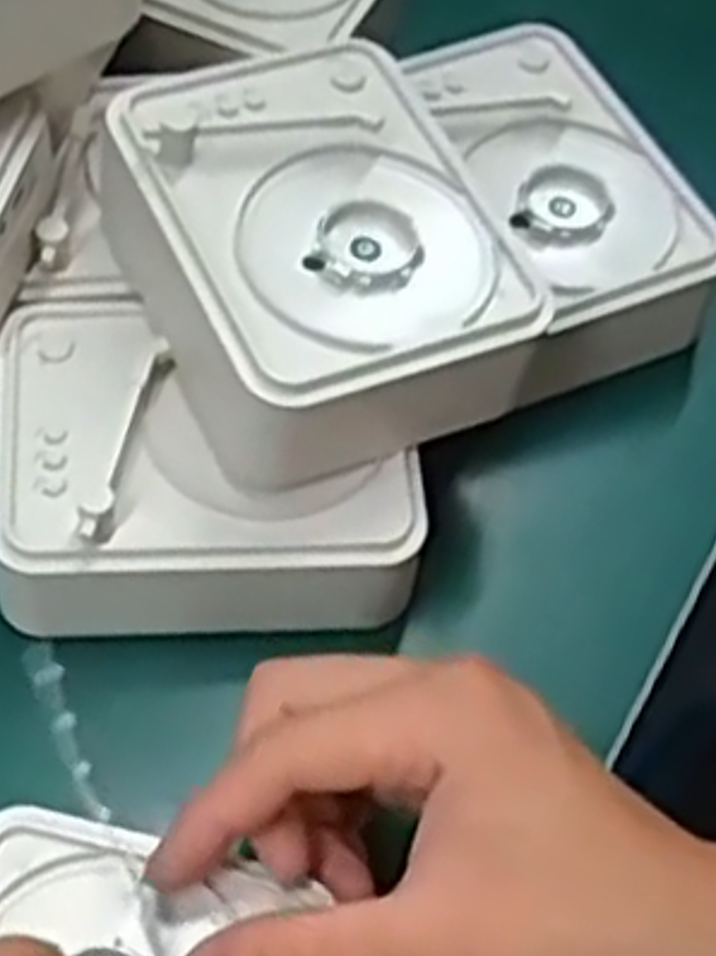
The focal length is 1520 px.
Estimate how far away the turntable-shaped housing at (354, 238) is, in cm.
45.6
